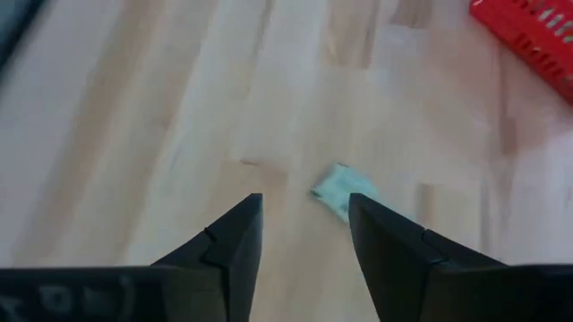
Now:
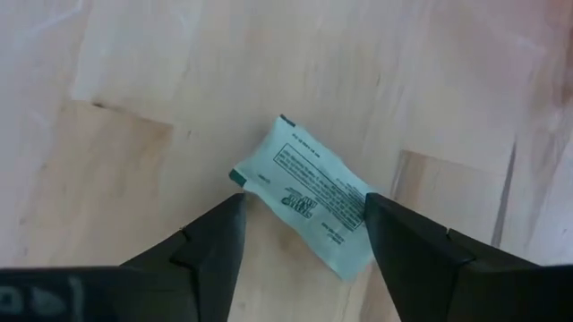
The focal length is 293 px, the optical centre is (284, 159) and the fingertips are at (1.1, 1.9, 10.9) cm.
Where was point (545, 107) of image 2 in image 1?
[496, 156]
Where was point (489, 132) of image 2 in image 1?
[469, 171]
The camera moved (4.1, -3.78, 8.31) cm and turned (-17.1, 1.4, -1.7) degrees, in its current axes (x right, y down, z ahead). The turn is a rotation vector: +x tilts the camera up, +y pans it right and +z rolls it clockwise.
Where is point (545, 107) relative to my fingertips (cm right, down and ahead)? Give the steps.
Match in image 1: (496, 156)
Lens distortion: small
Corrected for the turn = (496, 156) rotated by (17.1, -1.4, 1.7) degrees = (496, 73)
Disparity in x = 496 - 545 = -49 px
Pixels from centre = 496 - 284 = 212 px
Depth = (focal length * move right - pixels from centre * move ahead) / disparity = (293 * 4.1 - 212 * 8.31) / (-49) = (1201.3 - 1761.72) / (-49) = -560.42 / (-49) = 11.4 cm
Right of the camera = (x - centre x) * depth / focal length = (545 - 284) * 11.4 / 293 = 10.2 cm
Down from the camera = (y - centre y) * depth / focal length = (107 - 159) * 11.4 / 293 = -2.0 cm
From the fingertips = (right, down, depth) - fingertips = (10.2, -2.0, 11.4) - (1.1, 1.9, 10.9) = (9.1, -3.9, 0.5) cm
Would closing now pinch that exact spot? no
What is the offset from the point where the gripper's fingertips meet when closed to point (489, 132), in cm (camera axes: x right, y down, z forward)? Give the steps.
Match in image 1: (469, 171)
Lens distortion: small
Corrected for the turn = (469, 171) rotated by (17.1, -1.4, 1.7) degrees = (465, 88)
Disparity in y = 88 - 132 = -44 px
Pixels from centre = 88 - 159 = -71 px
Depth = (focal length * move down - pixels from centre * move ahead) / disparity = (293 * (-3.78) - (-71) * 8.31) / (-44) = (-1107.54 - (-590.01)) / (-44) = -517.53 / (-44) = 11.8 cm
Right of the camera = (x - centre x) * depth / focal length = (489 - 284) * 11.8 / 293 = 8.3 cm
Down from the camera = (y - centre y) * depth / focal length = (132 - 159) * 11.8 / 293 = -1.1 cm
From the fingertips = (right, down, depth) - fingertips = (8.3, -1.1, 11.8) - (1.1, 1.9, 10.9) = (7.2, -3.0, 0.9) cm
Would closing now pinch that exact spot? no
